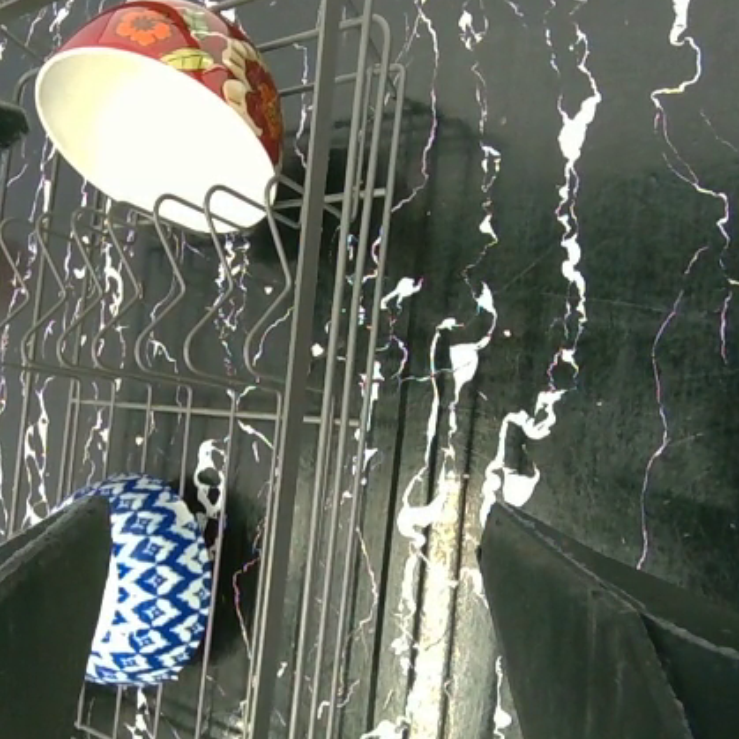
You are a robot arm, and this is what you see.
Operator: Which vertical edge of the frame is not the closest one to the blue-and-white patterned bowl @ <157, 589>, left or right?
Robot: right
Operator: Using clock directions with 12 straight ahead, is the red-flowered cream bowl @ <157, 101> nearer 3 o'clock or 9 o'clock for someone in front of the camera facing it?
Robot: 3 o'clock
